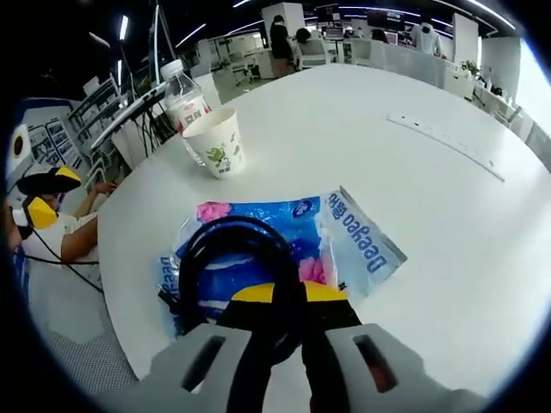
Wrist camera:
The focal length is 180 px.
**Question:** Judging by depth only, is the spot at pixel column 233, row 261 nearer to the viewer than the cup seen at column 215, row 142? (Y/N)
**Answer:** Y

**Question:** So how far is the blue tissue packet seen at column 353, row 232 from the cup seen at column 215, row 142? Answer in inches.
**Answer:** 6.8 in

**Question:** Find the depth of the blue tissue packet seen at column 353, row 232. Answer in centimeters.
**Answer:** 14.1 cm

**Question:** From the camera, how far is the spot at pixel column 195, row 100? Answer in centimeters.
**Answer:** 19.9 cm

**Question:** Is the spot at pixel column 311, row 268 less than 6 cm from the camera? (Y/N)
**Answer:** N

